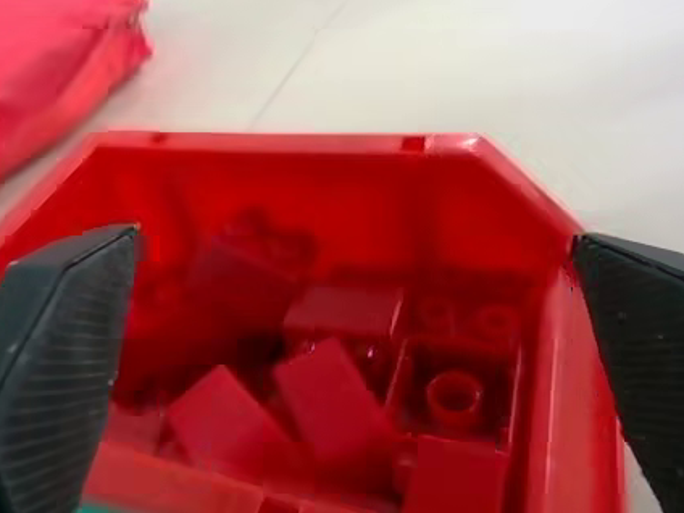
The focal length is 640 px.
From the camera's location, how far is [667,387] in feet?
0.259

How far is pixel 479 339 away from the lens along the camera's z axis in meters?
0.178

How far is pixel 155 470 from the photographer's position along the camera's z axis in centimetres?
12.0

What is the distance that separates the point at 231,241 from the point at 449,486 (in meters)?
0.108

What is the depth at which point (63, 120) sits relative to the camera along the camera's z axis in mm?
381

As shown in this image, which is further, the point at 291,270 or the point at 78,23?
the point at 78,23

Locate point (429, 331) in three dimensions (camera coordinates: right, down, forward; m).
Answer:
(0.025, 0.021, 0.184)

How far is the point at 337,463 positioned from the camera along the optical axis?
0.152 meters

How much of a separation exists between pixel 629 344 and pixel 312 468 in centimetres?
9.0

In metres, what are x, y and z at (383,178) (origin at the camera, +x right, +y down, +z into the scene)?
(0.012, -0.024, 0.191)

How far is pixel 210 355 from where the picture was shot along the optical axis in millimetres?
216

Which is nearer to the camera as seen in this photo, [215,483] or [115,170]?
[215,483]

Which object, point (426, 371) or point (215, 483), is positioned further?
point (426, 371)

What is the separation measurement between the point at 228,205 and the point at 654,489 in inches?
6.47

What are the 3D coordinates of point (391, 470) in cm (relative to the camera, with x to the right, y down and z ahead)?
(1.1, 4.8, 14.6)

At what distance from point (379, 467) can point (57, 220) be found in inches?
5.57

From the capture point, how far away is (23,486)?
0.206 feet

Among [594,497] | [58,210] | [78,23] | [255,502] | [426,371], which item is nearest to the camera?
[255,502]

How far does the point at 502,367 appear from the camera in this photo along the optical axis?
0.172 metres

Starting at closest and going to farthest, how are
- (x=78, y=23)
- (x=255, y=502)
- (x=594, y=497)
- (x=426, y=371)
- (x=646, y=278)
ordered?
(x=646, y=278)
(x=255, y=502)
(x=594, y=497)
(x=426, y=371)
(x=78, y=23)

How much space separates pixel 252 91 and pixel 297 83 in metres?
0.031

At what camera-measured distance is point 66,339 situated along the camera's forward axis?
0.072m

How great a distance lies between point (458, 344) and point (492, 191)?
4.3 cm
